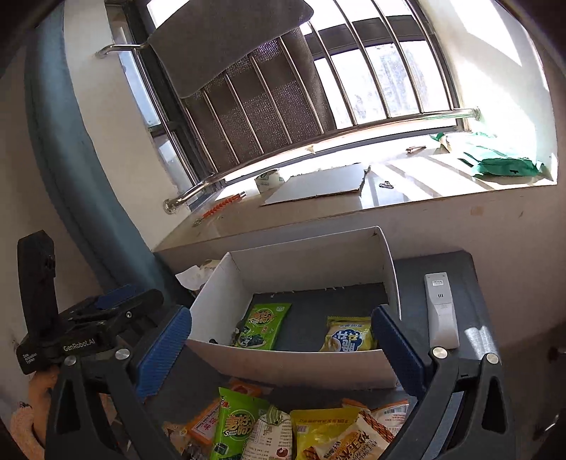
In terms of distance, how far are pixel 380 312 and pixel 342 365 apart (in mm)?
119

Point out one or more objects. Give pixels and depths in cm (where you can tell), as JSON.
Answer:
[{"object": "green seaweed packet", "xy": [263, 326], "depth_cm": 37.2}, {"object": "yellow snack packet", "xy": [348, 338]}, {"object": "white cardboard box", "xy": [294, 365], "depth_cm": 20.1}, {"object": "white remote", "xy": [440, 310], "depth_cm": 23.8}]

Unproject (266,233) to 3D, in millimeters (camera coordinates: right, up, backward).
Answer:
(-26, 23, -465)

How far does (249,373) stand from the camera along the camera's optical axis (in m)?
0.262

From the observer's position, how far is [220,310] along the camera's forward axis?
0.373 meters

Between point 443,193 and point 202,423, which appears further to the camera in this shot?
point 443,193

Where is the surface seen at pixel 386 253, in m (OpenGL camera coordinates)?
(0.145, -0.011, -0.267)

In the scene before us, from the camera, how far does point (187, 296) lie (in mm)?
742

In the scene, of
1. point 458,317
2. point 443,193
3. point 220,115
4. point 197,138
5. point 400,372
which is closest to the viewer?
point 400,372

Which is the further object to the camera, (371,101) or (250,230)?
(371,101)

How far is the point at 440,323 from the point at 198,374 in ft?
1.348

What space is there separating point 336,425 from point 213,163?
101.3 cm

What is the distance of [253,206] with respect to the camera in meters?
0.619

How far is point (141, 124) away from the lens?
67.9 centimetres

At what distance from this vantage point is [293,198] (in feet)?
1.772

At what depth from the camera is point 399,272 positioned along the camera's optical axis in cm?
36.3

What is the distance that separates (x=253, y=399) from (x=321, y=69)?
0.896m

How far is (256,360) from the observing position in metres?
0.220
